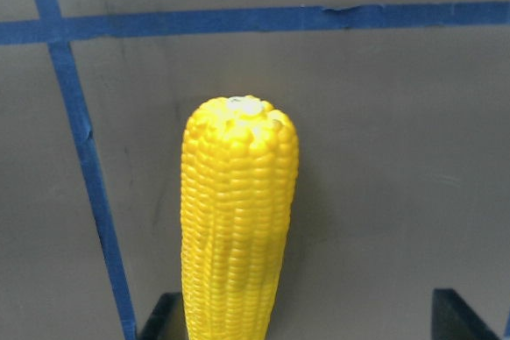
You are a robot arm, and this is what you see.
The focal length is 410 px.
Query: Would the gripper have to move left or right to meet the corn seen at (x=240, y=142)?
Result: Easy: left.
